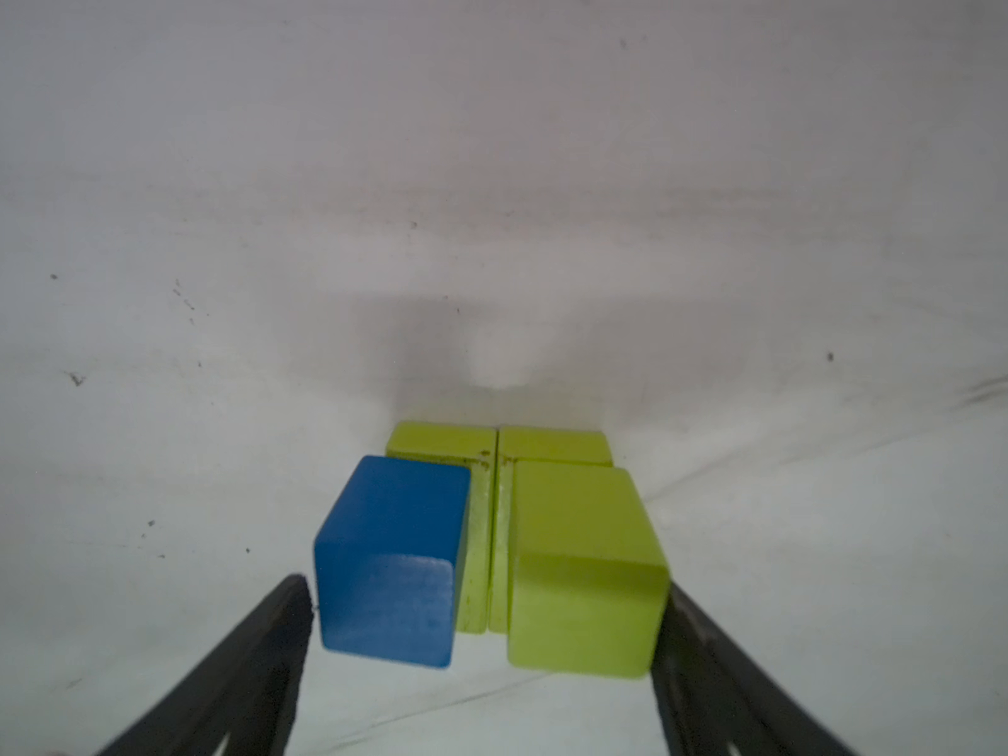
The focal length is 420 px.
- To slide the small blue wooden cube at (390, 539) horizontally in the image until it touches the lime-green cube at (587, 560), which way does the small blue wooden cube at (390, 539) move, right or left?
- Right.
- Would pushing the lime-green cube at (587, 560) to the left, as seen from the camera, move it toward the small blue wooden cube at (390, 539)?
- Yes.
